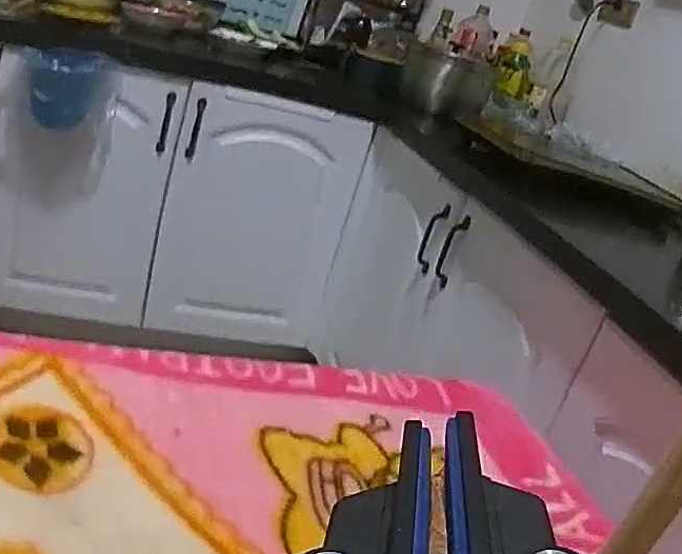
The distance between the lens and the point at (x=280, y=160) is 1.4 m.
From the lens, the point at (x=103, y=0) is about 1.4 m away.
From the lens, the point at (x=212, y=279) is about 1.5 m away.
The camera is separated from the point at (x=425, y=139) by 1.1 m.
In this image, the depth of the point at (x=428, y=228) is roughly 1.1 m.
